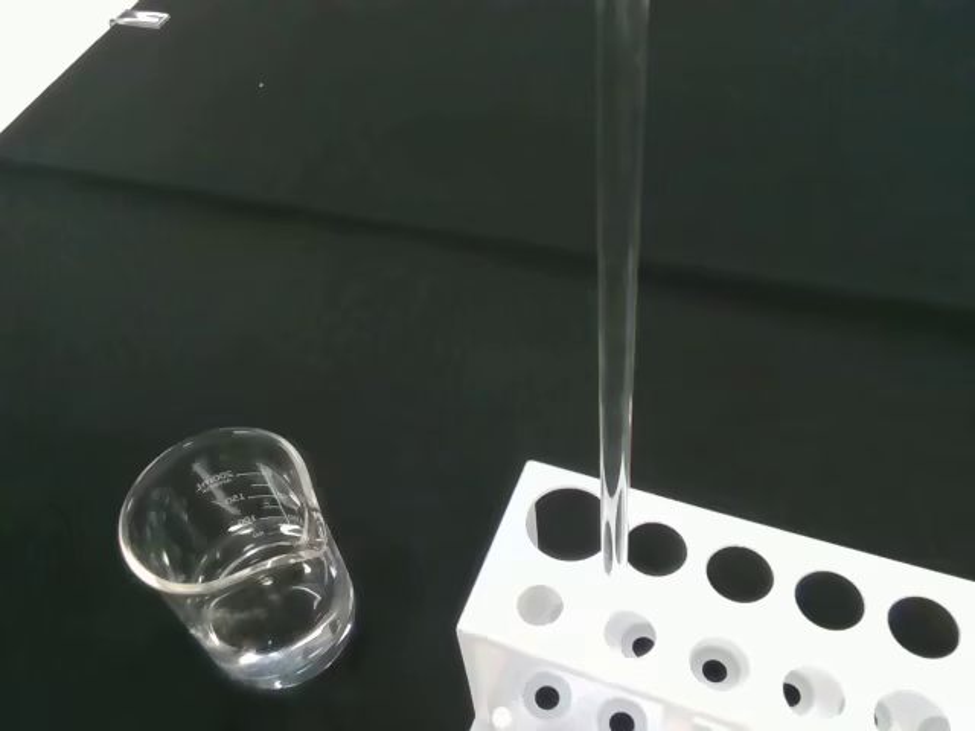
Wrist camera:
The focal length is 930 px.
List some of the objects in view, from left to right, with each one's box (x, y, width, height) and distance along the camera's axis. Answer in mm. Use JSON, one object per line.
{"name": "clear glass beaker", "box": [119, 428, 236, 260], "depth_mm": 390}
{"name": "white test tube rack", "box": [457, 461, 518, 270], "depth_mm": 302}

